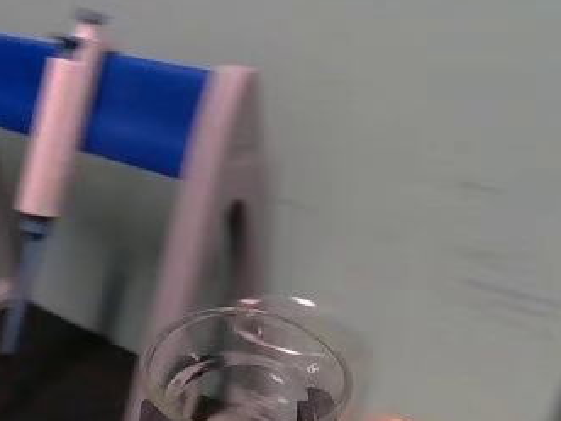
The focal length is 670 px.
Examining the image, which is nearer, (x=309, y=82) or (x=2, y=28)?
(x=309, y=82)

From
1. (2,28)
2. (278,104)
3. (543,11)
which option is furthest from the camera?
(2,28)

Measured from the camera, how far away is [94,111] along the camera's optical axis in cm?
43.3

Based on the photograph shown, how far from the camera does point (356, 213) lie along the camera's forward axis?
46.8cm

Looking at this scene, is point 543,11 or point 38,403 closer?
point 543,11

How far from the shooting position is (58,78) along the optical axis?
1.354ft

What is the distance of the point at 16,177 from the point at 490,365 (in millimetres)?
462

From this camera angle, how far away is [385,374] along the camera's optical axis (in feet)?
1.568

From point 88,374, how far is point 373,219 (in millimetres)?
273

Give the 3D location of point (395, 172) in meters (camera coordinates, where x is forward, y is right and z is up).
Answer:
(0.449, 0.074, 0.025)

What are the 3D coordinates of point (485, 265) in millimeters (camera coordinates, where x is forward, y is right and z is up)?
(431, 126, -34)

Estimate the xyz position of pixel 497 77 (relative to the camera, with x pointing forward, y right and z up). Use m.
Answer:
(0.407, 0.126, 0.078)

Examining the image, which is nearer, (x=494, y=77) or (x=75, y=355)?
(x=494, y=77)

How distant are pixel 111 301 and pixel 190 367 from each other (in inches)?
18.47

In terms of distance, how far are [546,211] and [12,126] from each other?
0.361 meters

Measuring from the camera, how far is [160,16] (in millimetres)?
520

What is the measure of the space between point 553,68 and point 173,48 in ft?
0.895

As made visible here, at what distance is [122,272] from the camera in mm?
592

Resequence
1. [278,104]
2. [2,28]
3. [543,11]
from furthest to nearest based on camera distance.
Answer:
[2,28]
[278,104]
[543,11]

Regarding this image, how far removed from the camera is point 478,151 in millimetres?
420

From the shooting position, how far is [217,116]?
0.384 metres

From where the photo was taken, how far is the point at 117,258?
59.2 centimetres
